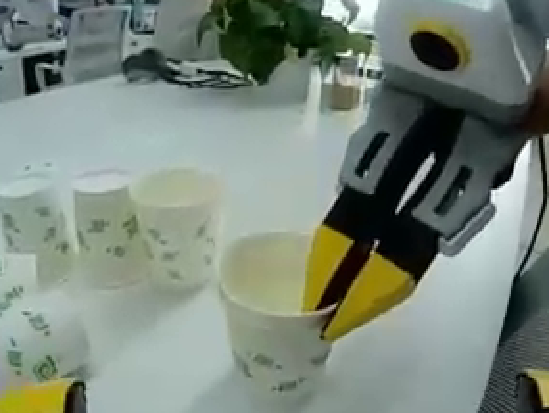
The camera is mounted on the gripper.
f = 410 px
Would denying that the leafy green plant is to the right of the cup be a mistake?
Answer:
yes
If the wrist camera rolled 180 degrees about its lens axis, on which side of the leafy green plant would the cup appear, right or left?
Answer:
right
Viewing this photo on a small screen that starts at the top and scrolls down, which of the cup or the leafy green plant comes into view last?
Answer:
the cup
After a quarter turn clockwise of the image, which of the leafy green plant or the cup lies closer to the left edge?
Answer:
the cup
In a depth map from this camera where larger values mean farther, would the cup have a larger value than the leafy green plant?
Answer:
no
If the true camera distance of the cup were mistakenly recorded as the distance of the leafy green plant, would the recorded value for the leafy green plant be too low or too high?
Answer:
too low
